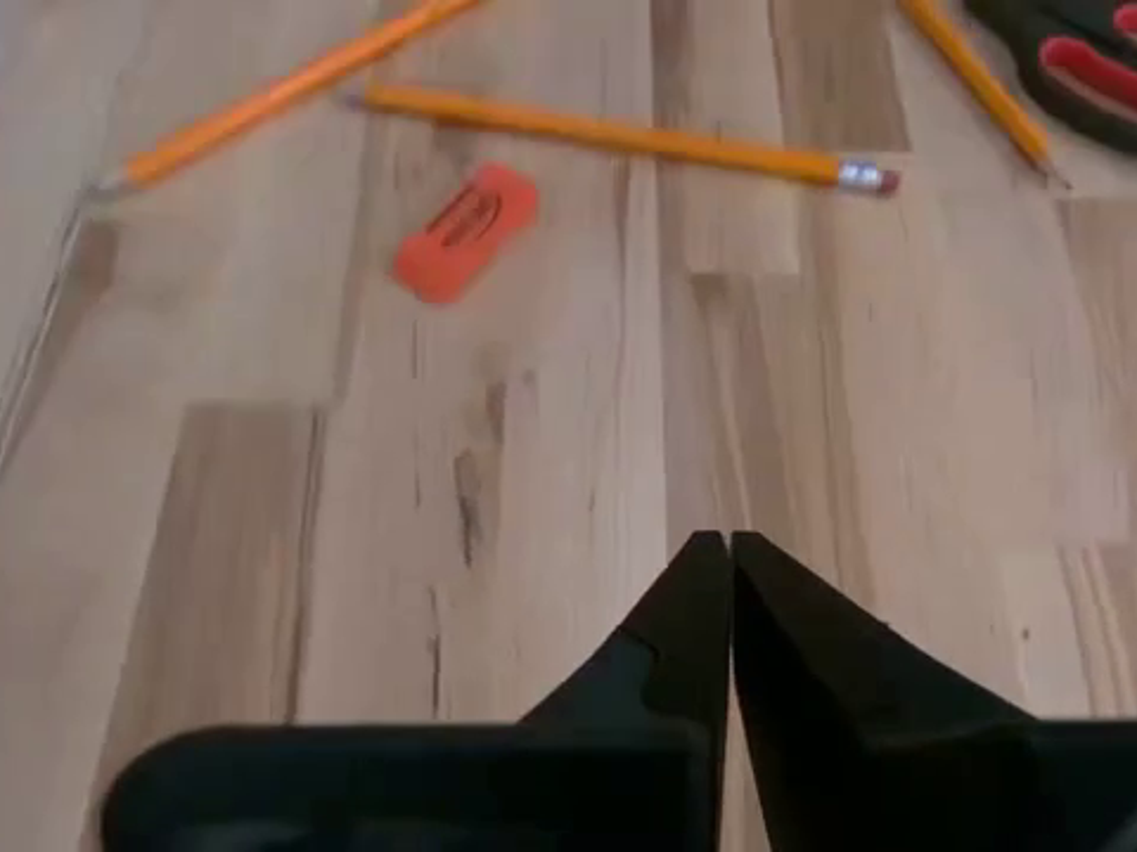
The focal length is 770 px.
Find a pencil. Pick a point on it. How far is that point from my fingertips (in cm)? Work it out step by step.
Where the fingertips would meet: at (738, 558), depth ≈ 10.9 cm
Pencil: at (808, 166), depth ≈ 24.5 cm
Forward = object depth - fingertip depth = 24.5 - 10.9 = 13.6 cm
Right of the fingertips ≈ 3.6 cm
Down from the fingertips ≈ -10.2 cm
Total distance = √(forward² + right² + down²) = √(13.6² + 3.6² + (-10.2)²) = 17.4 cm
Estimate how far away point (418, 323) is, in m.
0.22
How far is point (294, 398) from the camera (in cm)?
21.1
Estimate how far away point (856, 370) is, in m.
0.22
